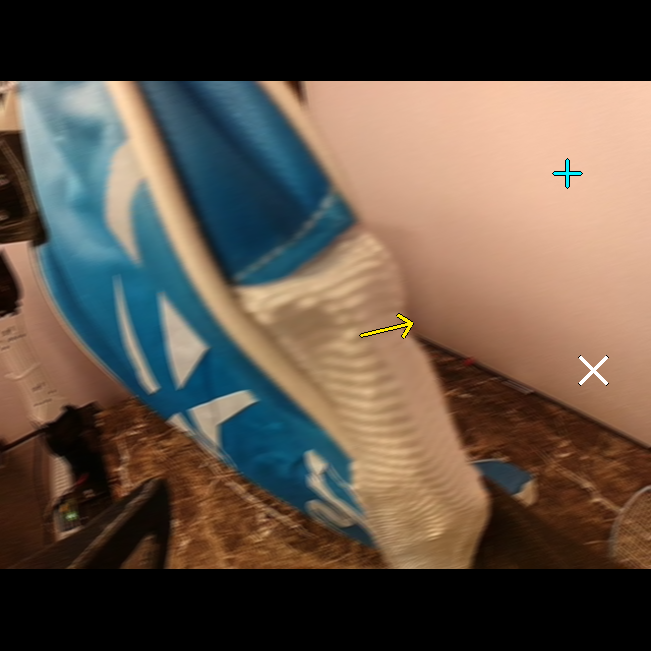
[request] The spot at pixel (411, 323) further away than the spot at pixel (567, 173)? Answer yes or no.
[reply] yes
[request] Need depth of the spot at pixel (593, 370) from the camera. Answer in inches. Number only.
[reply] 18.7
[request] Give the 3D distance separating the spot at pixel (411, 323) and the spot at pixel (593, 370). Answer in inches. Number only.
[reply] 17.3
